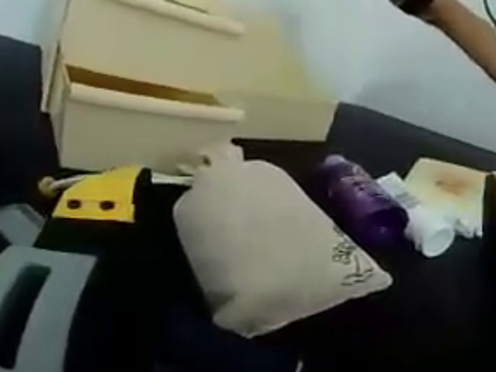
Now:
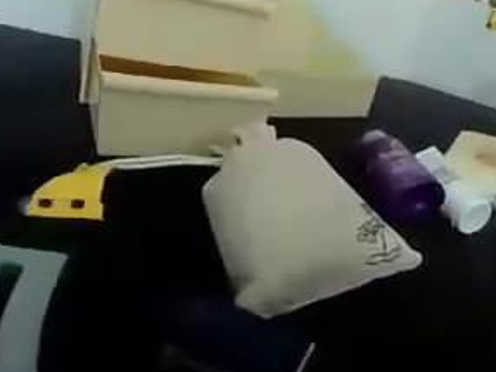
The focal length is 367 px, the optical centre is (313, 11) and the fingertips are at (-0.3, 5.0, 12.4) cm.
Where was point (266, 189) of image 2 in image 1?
[241, 208]
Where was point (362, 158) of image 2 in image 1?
[323, 182]
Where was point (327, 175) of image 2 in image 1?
[299, 197]
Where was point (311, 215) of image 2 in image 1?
[288, 235]
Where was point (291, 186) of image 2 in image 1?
[266, 205]
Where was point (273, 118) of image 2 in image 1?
[238, 139]
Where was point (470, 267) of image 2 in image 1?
[438, 288]
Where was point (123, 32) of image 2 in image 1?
[90, 42]
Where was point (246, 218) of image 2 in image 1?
[221, 238]
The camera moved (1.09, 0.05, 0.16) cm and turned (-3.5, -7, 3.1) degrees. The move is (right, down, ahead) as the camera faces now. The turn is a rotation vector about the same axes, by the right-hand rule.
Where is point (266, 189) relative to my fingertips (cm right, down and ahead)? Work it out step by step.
In image 1: (241, 208)
Lens distortion: too large to triangulate
Depth by eye ≈ 14.4 cm
Right of the camera ≈ -2.0 cm
Down from the camera ≈ 7.6 cm
Offset = (right, down, depth) - fingertips = (-2.0, 7.6, 14.4) - (-0.3, 5.0, 12.4) = (-1.7, 2.6, 2.0) cm
Between the fingers? no
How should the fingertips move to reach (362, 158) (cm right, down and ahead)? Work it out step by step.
In image 1: (323, 182)
Lens distortion: too large to triangulate
Depth by eye ≈ 28.9 cm
Right of the camera ≈ 4.1 cm
Down from the camera ≈ 12.3 cm
Offset = (right, down, depth) - fingertips = (4.1, 12.3, 28.9) - (-0.3, 5.0, 12.4) = (4.4, 7.3, 16.5) cm
Between the fingers? no
